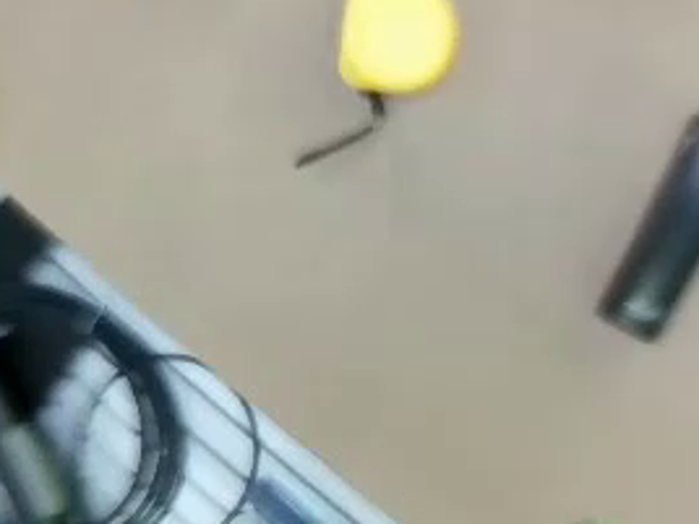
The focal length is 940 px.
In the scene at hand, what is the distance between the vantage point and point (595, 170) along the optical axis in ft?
1.58

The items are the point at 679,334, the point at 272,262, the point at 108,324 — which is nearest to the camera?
the point at 679,334

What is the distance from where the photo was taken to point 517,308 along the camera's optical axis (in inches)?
19.38

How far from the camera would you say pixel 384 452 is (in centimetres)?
51.0

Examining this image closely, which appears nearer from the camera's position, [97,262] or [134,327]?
[97,262]

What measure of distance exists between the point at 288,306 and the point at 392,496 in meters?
0.12

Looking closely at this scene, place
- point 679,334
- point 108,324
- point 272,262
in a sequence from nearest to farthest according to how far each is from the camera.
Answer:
point 679,334
point 272,262
point 108,324

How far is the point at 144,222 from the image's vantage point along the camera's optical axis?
0.53 m

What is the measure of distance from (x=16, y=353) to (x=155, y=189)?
0.25 metres

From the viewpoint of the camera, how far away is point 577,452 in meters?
0.49

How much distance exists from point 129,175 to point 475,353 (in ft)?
0.71

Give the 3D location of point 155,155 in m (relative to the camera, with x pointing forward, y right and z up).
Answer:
(0.525, -0.109, 0.060)

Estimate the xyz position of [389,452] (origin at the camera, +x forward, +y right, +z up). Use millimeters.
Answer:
(509, 22, -103)

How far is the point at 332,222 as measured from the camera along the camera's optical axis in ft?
1.67

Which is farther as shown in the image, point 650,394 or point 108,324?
point 108,324

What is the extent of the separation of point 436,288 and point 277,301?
8.7 cm

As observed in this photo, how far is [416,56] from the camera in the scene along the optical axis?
18.57 inches

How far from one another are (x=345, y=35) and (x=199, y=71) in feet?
0.30

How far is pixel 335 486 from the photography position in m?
0.67

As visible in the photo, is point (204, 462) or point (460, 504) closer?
point (460, 504)

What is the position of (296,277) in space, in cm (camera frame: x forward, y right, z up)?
(51.3, -2.9, -0.8)

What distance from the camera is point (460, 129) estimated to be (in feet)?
1.62

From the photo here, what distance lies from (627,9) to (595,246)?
4.96 inches
